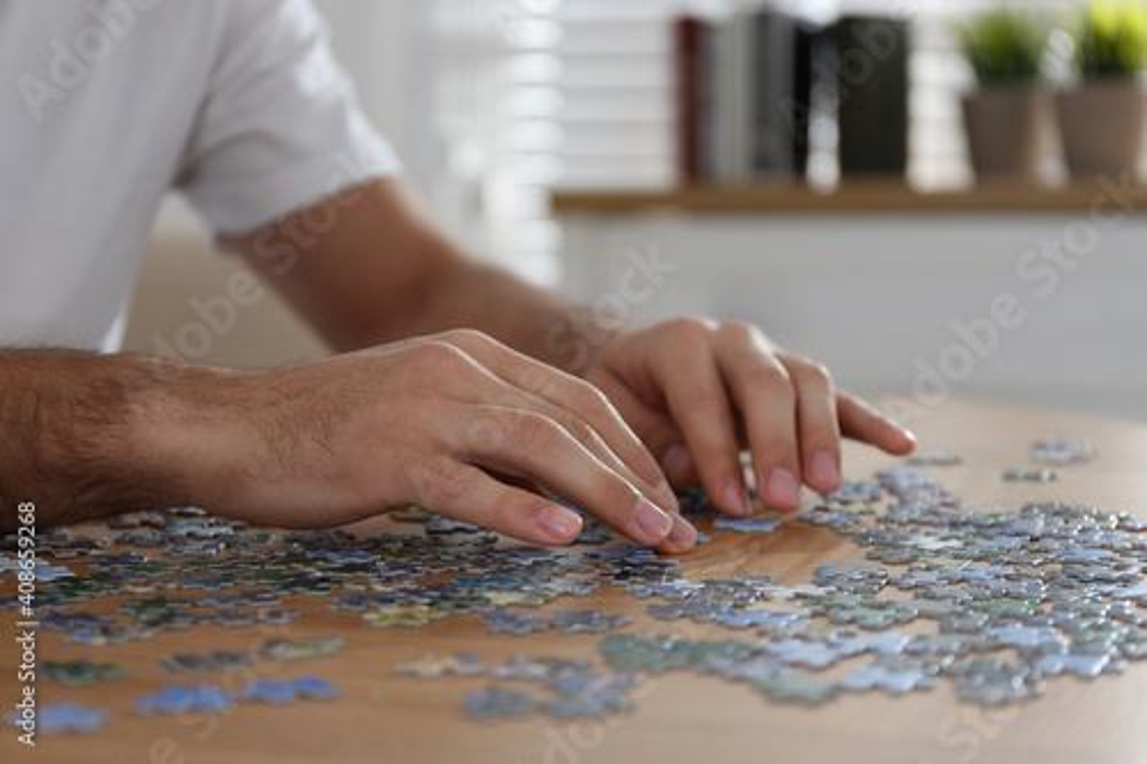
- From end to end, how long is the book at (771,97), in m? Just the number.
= 0.22
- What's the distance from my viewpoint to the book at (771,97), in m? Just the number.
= 3.07
